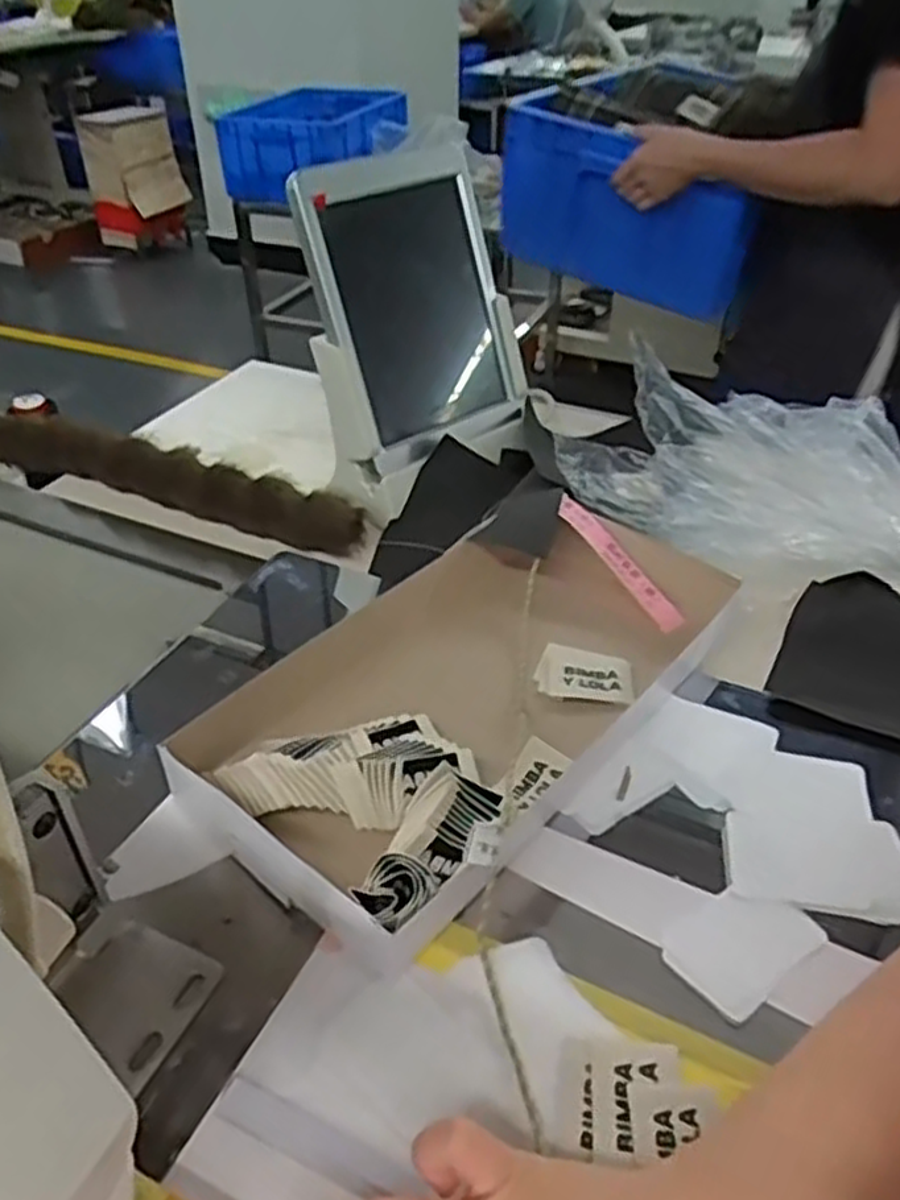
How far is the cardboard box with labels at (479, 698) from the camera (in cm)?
49.4
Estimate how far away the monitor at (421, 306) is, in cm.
63.4
